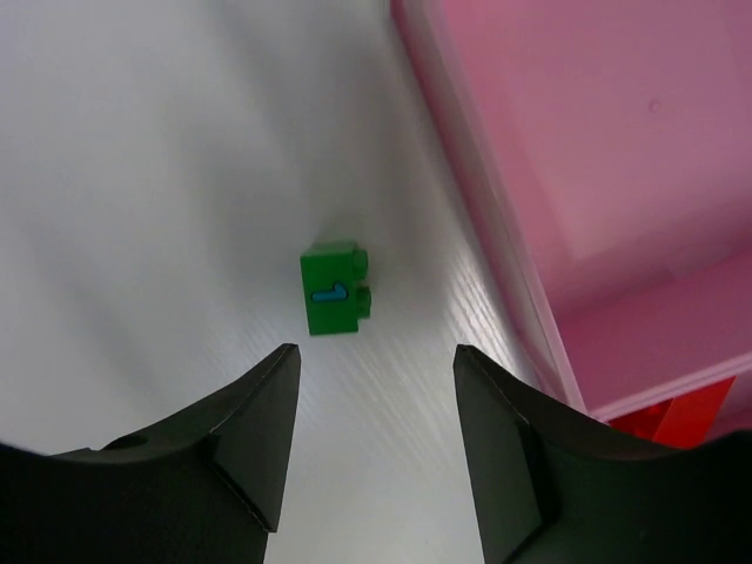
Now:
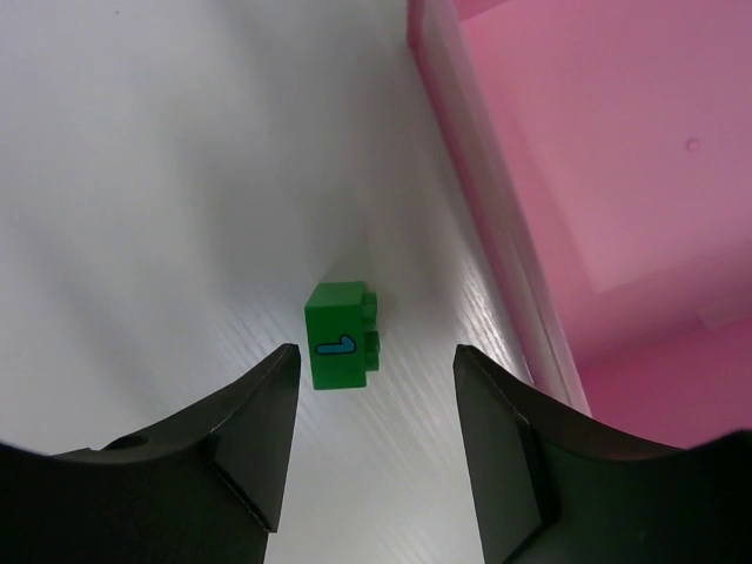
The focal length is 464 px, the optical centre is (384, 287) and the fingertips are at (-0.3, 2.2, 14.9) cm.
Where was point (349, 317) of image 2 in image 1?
[341, 266]
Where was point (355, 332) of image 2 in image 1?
[347, 280]
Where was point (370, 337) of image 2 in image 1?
[362, 290]
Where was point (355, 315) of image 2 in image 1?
[347, 264]
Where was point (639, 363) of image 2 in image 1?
[615, 318]
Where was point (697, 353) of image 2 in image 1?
[665, 301]
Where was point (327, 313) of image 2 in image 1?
[321, 262]
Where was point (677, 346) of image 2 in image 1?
[648, 298]
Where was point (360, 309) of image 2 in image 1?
[351, 259]
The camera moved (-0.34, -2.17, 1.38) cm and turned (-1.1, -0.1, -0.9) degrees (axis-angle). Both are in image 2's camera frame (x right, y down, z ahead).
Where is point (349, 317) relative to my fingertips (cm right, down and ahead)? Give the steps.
Match in image 1: (341, 266)
Lens distortion: small
Without the rotation = (341, 266) rotated by (1.1, 0.1, 0.9) degrees = (342, 256)
Disparity in y = 256 - 317 = -61 px
Pixels from centre = 256 - 287 = -31 px
Depth = (focal length · move down - pixels from centre · move ahead) / disparity = (464 · (-2.17) - (-31) · 1.38) / (-61) = (-1006.88 - (-42.78)) / (-61) = -964.1 / (-61) = 15.8 cm
Right of the camera = (x - centre x) · depth / focal length = (349 - 384) · 15.8 / 464 = -1.2 cm
Down from the camera = (y - centre y) · depth / focal length = (317 - 287) · 15.8 / 464 = 1.0 cm
From the fingertips = (right, down, depth) - fingertips = (-1.2, 1.0, 15.8) - (-0.3, 2.2, 14.9) = (-0.9, -1.2, 0.9) cm
Is that point where the fingertips would close? no
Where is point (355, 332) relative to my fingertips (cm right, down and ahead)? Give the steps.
Match in image 1: (347, 280)
Lens distortion: small
Without the rotation = (347, 280) rotated by (1.1, 0.1, 0.9) degrees = (348, 271)
Disparity in y = 271 - 332 = -61 px
Pixels from centre = 271 - 287 = -16 px
Depth = (focal length · move down - pixels from centre · move ahead) / disparity = (464 · (-2.17) - (-16) · 1.38) / (-61) = (-1006.88 - (-22.08)) / (-61) = -984.8 / (-61) = 16.1 cm
Right of the camera = (x - centre x) · depth / focal length = (355 - 384) · 16.1 / 464 = -1.0 cm
Down from the camera = (y - centre y) · depth / focal length = (332 - 287) · 16.1 / 464 = 1.6 cm
From the fingertips = (right, down, depth) - fingertips = (-1.0, 1.6, 16.1) - (-0.3, 2.2, 14.9) = (-0.7, -0.6, 1.2) cm
Is that point where the fingertips would close? maybe
